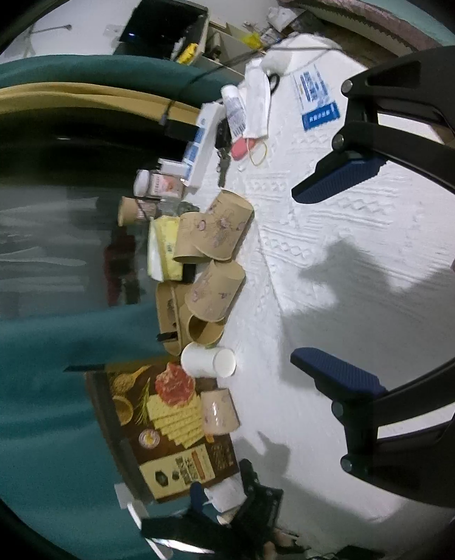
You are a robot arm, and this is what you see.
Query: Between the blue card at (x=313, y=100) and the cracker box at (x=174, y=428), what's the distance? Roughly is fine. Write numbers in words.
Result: fifty-nine centimetres
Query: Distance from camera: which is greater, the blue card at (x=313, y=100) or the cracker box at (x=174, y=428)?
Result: the cracker box
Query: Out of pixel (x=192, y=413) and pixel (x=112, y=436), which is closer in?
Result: pixel (x=112, y=436)
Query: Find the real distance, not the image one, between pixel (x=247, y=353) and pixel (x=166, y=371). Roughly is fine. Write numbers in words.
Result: sixteen centimetres
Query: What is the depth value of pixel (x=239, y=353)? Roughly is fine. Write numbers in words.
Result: thirty-six centimetres
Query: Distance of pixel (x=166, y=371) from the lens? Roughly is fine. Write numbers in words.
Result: thirty-eight centimetres
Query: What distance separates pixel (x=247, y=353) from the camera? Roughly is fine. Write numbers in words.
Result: thirty-four centimetres
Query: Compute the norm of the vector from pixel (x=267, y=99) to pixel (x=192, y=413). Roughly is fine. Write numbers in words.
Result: fifty-eight centimetres
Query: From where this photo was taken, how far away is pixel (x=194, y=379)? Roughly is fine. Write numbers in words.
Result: forty centimetres
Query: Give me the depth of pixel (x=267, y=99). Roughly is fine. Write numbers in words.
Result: twenty-five centimetres
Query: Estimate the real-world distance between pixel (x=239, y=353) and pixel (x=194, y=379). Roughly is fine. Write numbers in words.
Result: twelve centimetres
